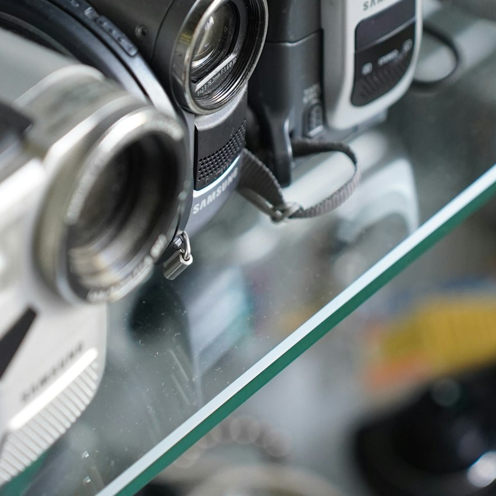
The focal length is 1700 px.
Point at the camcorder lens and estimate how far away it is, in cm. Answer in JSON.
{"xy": [124, 216], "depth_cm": 42.8}
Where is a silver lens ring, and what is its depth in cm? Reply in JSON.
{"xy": [121, 216], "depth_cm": 42.8}
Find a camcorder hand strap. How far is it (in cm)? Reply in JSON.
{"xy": [274, 193], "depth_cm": 50.7}
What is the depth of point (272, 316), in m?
0.494
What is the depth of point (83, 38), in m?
0.437
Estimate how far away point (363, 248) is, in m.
0.514
